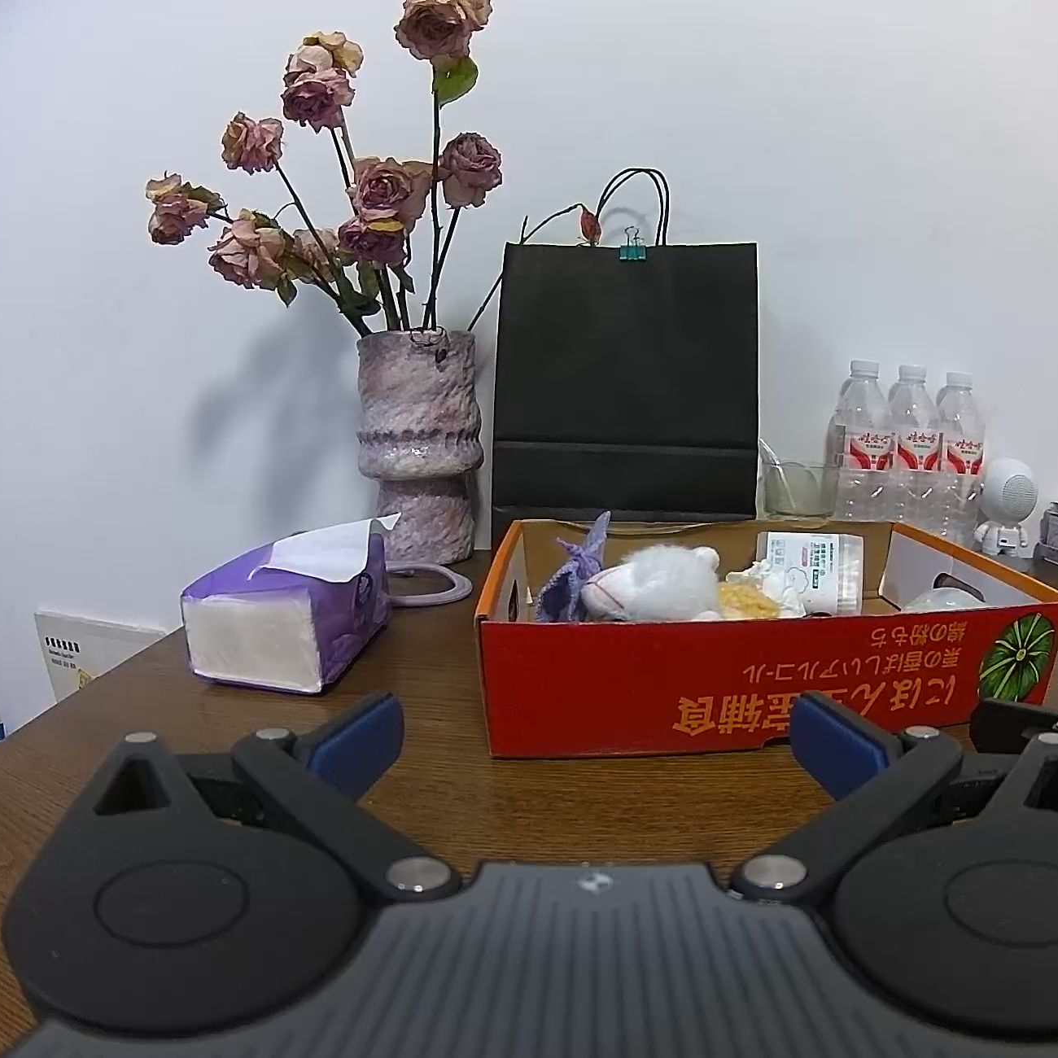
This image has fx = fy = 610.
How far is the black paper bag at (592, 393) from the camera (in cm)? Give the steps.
Real span ~ 24.9 cm
Endpoints: (493, 393), (757, 394)
Span in the image = sqrt((757 - 493)**2 + (394 - 393)**2) = 264 px
Distance from the camera = focal length * real span / span in the image = 610 * 24.9 / 264 = 57.5 cm
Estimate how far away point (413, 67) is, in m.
0.576
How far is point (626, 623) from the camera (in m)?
0.253
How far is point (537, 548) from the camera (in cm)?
47.5
